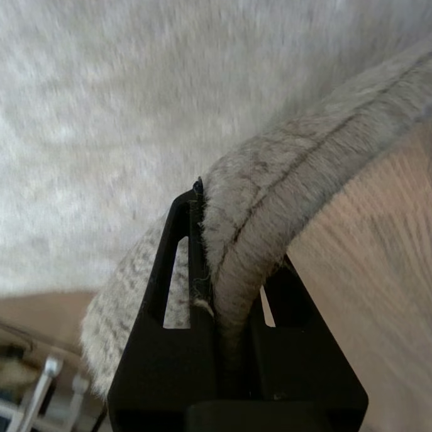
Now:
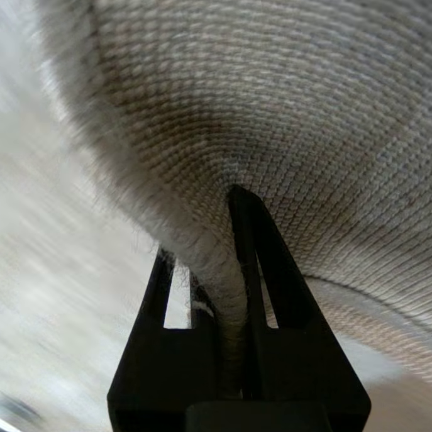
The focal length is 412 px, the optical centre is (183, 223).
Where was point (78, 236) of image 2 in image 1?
out of view
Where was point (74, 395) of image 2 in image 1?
out of view
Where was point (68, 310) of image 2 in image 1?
out of view
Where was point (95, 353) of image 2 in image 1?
out of view
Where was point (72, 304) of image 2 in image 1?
out of view
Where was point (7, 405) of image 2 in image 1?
out of view
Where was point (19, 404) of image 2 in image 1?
out of view
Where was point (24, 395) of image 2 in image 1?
out of view
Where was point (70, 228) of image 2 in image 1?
out of view
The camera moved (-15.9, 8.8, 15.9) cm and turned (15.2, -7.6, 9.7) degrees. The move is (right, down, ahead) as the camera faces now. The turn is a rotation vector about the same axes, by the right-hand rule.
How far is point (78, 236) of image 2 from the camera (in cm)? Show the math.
In image 1: out of view, so can't triangulate
Estimated depth ≈ 29.3 cm
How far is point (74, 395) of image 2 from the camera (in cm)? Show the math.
In image 1: out of view, so can't triangulate
Estimated depth ≈ 51.4 cm
